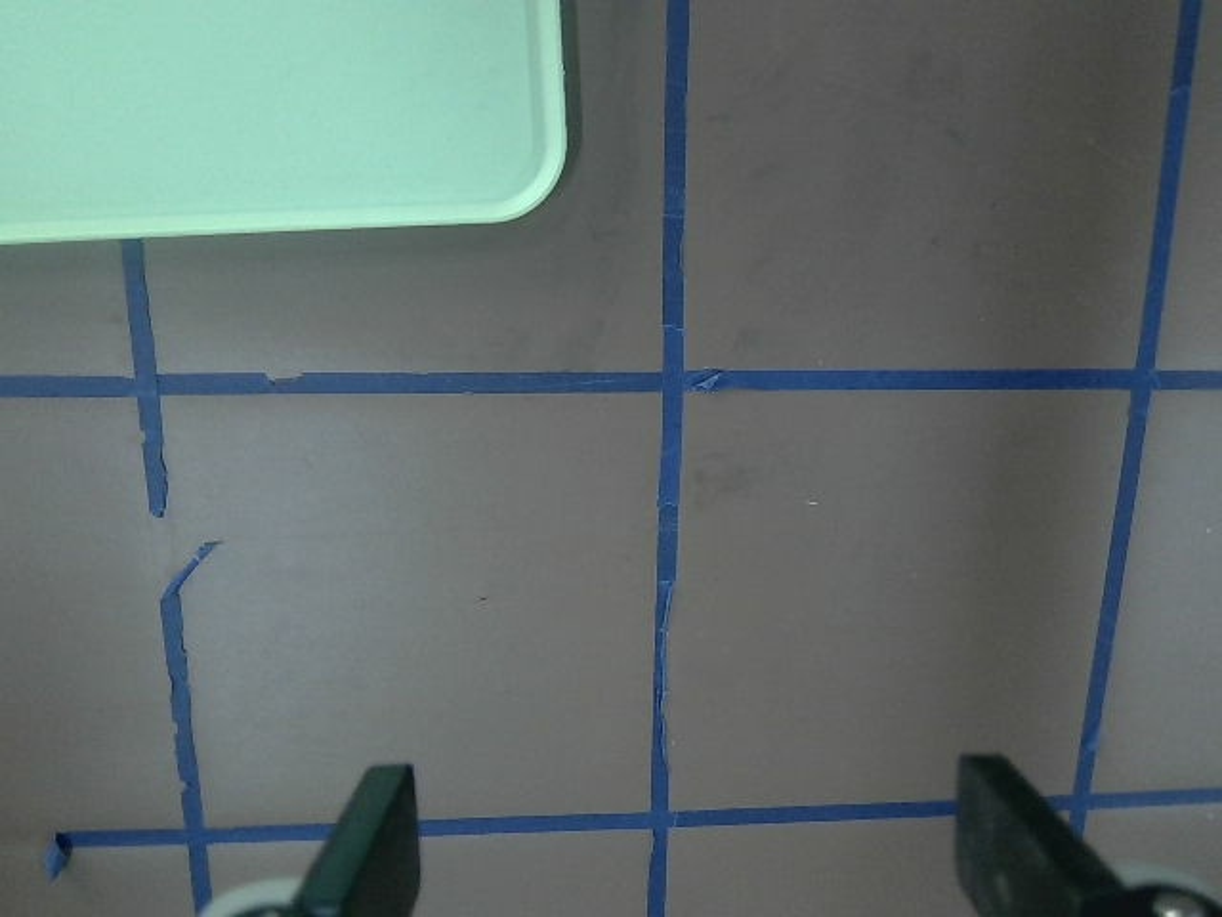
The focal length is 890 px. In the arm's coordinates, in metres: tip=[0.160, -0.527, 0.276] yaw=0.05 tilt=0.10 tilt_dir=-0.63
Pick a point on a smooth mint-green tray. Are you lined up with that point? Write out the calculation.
Smooth mint-green tray: pixel (159, 115)
Going straight down, the gripper lands at: (601, 488)
Error right in the picture ≈ -0.186 m
Error up in the picture ≈ 0.171 m
Picture right, in the arm's axes = (cos(yaw), sin(yaw)) = (cos(0.05), sin(0.05)) = (0.999, 0.050)
Picture up, in the arm's axes = (-sin(yaw), cos(yaw)) = (-0.050, 0.999)
Move = error right × picture right + error up × picture up = -0.186 × (0.999, 0.050) + 0.171 × (-0.050, 0.999) = (-0.194, 0.162) m
New position = tip + move = (0.160, -0.527) + (-0.194, 0.162) = (-0.034, -0.365) m
Distance to move = √((-0.194)² + 0.162²) = 0.253 m
Lined up (within 0.02 m)? 0.253 ≥ 0.02, so no
